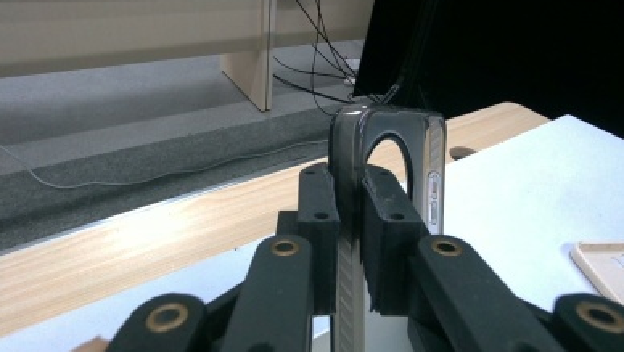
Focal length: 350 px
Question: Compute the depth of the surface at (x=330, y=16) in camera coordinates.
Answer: The depth is 160.8 centimetres.

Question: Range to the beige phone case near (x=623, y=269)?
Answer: Estimated at 32.6 centimetres.

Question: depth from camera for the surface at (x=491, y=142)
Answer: That's 52.0 centimetres.

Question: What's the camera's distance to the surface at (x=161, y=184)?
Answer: Maybe 130.5 centimetres.

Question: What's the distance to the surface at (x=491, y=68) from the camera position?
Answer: Approximately 118.9 centimetres.

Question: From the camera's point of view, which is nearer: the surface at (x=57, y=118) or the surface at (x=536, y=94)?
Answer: Should be the surface at (x=536, y=94).

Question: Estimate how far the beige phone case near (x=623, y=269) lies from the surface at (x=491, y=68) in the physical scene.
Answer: It comes to 103.2 centimetres.

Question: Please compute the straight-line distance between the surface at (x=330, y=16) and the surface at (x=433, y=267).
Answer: 172.1 centimetres

